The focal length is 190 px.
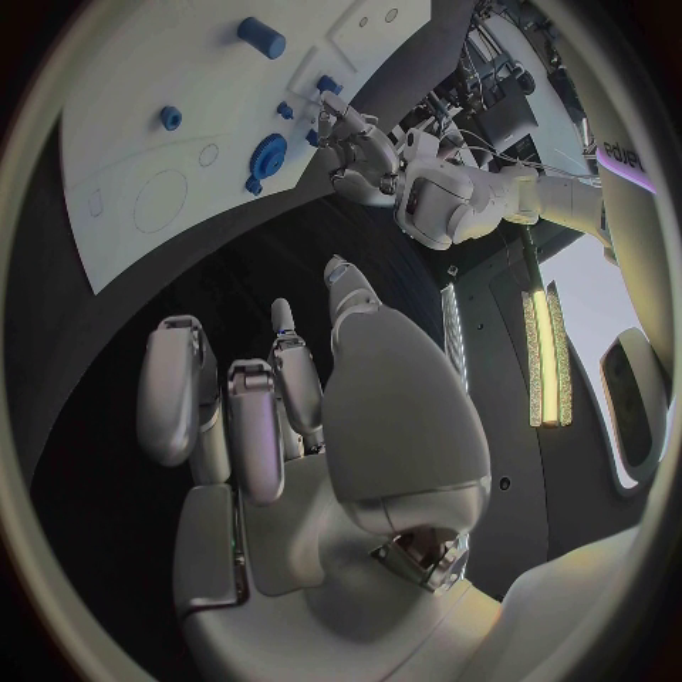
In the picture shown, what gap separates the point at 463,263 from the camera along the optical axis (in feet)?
7.628

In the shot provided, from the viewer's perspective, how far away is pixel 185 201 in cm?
15.4

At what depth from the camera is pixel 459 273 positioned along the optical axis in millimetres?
2404

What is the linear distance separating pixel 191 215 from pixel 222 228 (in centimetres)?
10.3

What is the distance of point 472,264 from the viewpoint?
2.284 m

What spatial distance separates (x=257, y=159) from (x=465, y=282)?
289.3 centimetres

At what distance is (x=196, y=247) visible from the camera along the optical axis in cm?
24.7

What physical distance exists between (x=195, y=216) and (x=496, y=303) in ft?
8.074

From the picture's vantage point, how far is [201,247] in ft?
0.845

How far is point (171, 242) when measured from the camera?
0.183 metres

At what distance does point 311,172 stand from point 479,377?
180.6 cm

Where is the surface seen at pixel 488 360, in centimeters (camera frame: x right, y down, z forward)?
(141.0, 14.5, 144.7)

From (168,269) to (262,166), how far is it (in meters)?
0.180

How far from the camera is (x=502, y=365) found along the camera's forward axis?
1296 mm

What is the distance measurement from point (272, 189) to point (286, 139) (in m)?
0.100

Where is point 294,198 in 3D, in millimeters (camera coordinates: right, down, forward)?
(-106, -295, 438)

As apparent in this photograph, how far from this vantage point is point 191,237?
218mm

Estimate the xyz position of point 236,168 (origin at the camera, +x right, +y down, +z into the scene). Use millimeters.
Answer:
(-127, -177, 188)
